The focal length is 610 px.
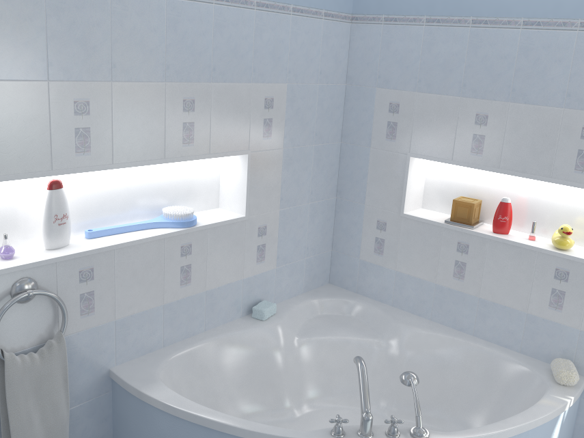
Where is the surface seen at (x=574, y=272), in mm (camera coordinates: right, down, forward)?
(1311, 250, 2776)

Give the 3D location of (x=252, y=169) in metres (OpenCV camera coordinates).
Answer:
(-0.20, -0.25, 3.04)

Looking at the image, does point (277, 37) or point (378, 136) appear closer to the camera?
point (277, 37)

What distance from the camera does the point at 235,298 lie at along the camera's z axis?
3.16 m

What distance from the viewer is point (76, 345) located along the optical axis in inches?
98.3

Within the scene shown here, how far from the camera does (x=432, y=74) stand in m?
3.09

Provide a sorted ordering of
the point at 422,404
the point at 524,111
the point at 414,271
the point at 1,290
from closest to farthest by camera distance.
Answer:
the point at 1,290 < the point at 524,111 < the point at 422,404 < the point at 414,271

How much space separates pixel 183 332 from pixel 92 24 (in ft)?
4.76

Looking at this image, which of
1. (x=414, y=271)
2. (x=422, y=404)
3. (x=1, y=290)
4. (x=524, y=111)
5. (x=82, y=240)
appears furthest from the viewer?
(x=414, y=271)

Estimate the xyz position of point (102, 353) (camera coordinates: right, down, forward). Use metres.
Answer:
(-0.81, 0.57, 2.60)

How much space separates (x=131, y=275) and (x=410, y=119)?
164 cm

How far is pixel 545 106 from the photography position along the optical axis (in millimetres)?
2747

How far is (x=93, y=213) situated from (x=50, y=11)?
87cm

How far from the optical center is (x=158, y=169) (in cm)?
284

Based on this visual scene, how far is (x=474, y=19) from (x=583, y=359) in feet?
5.56

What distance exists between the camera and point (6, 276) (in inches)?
86.9

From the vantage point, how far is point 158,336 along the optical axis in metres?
2.82

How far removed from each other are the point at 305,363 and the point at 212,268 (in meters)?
0.73

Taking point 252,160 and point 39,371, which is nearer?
point 39,371

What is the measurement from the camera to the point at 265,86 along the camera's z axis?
2976 mm

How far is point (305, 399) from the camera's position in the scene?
10.4 ft

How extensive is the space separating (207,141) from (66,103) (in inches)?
27.6

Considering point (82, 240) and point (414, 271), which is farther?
point (414, 271)
